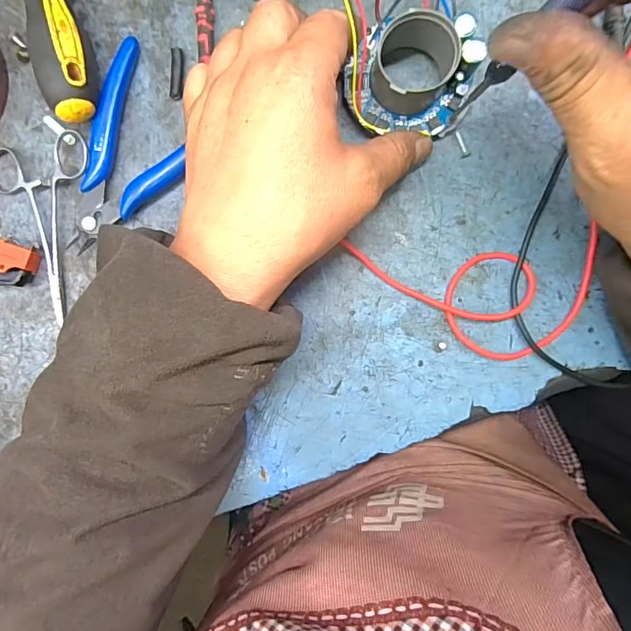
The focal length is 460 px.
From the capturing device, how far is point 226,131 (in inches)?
7.83

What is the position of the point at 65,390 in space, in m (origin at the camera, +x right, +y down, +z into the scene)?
(-0.107, 0.032, 0.188)

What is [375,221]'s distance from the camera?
26.9 cm

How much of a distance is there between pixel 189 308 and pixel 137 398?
0.043 meters

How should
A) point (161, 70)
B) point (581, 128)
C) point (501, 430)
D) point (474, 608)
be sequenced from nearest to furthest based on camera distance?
point (581, 128), point (474, 608), point (161, 70), point (501, 430)

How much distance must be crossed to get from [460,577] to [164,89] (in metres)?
0.306

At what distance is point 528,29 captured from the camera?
6.20 inches

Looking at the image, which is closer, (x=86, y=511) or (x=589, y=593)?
(x=86, y=511)

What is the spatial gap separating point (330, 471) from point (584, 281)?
17.3 cm

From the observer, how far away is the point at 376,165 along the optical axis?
0.215 m

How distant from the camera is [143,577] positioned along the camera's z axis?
0.678 feet

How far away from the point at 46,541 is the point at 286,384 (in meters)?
0.139

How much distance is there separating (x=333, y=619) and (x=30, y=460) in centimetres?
15.7

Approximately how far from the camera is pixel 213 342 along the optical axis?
17.1 centimetres

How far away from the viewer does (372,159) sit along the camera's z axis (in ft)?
0.701

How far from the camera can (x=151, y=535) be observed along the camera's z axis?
0.675 feet

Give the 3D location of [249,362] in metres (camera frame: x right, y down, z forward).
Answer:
(-0.029, 0.019, 0.193)

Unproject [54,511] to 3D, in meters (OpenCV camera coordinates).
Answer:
(-0.110, 0.082, 0.186)

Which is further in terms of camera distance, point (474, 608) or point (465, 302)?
point (465, 302)

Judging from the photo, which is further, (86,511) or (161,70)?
(161,70)

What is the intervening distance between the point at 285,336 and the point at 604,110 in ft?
0.444

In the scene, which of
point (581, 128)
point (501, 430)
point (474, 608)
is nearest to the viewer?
point (581, 128)

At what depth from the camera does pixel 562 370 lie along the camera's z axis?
10.61 inches
